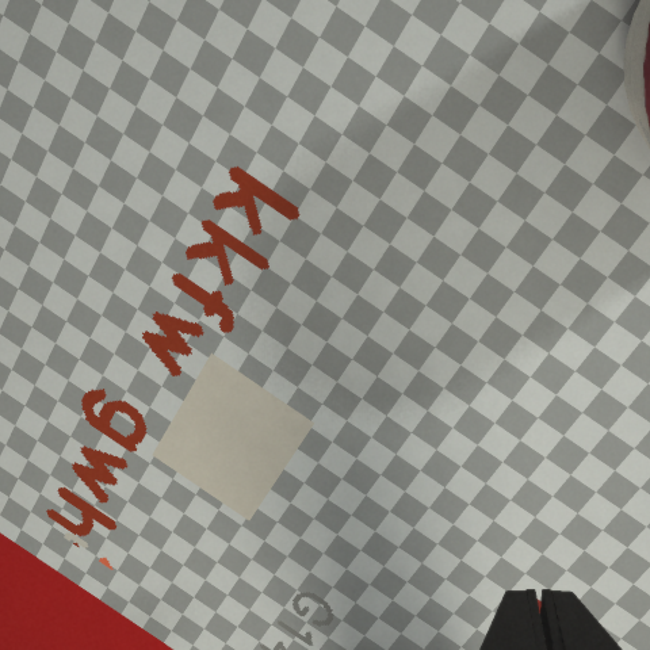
> Left of the end effector or right of it, where's the surface at <136, 65>? Reply in plain English.
The surface at <136, 65>? left.
> camera to the surface at <136, 65> distance pls
Reply in plain English.
The depth is 262 mm.
> For the tool to point directly at the surface at <136, 65>, does it move up or down in the camera picture? Reply in plain English.
It's up.
